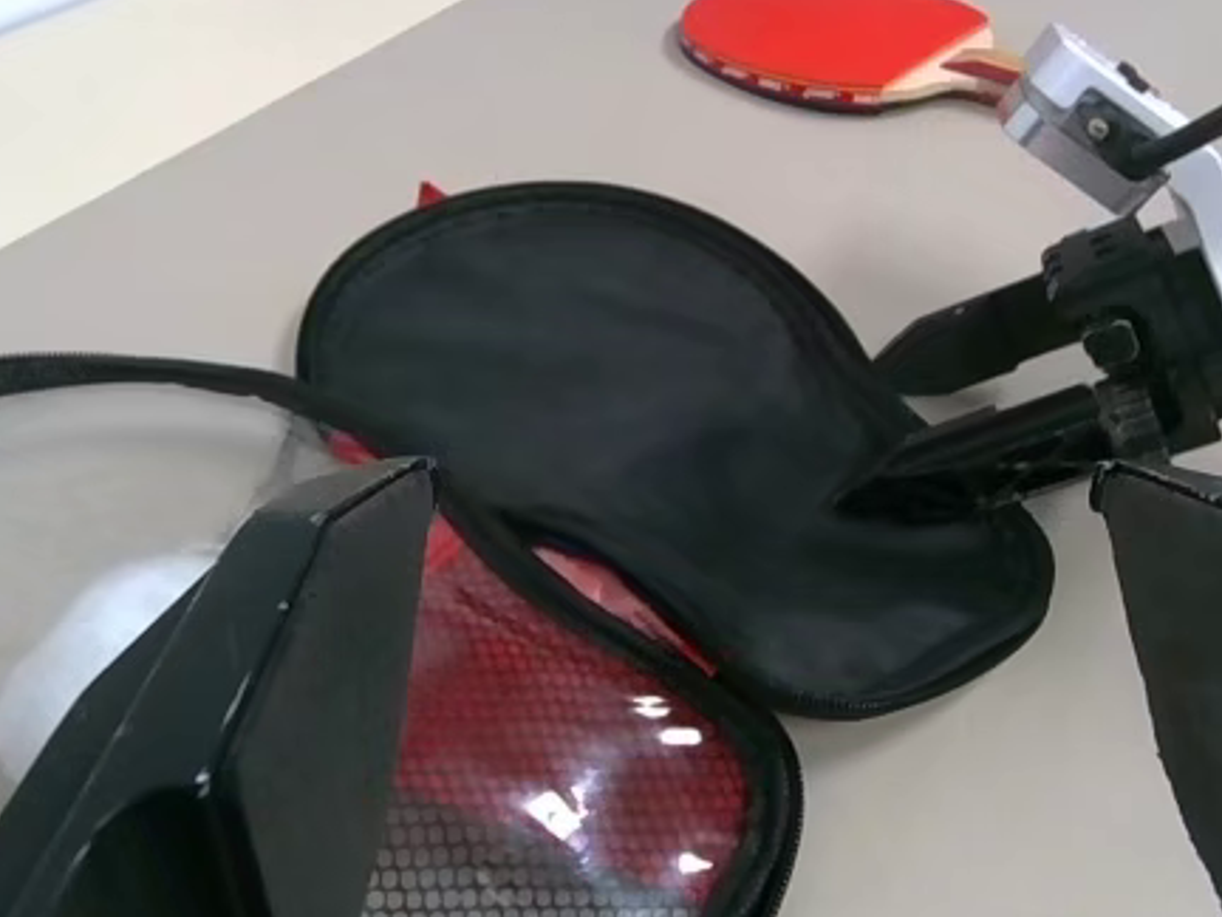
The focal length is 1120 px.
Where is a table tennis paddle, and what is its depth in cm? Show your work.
Position in the image: (844, 43)
Edges: (683, 43), (991, 43)
Span in the image = 991 − 683 = 308 px
True span ≈ 16.3 cm
Depth = focal length × true span ÷ span in the image = 1120 × 16.3 ÷ 308 = 59.3 cm
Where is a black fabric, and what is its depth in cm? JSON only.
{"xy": [626, 375], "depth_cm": 39.1}
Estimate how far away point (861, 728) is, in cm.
28.6
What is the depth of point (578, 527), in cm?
30.4
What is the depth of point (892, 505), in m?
0.329
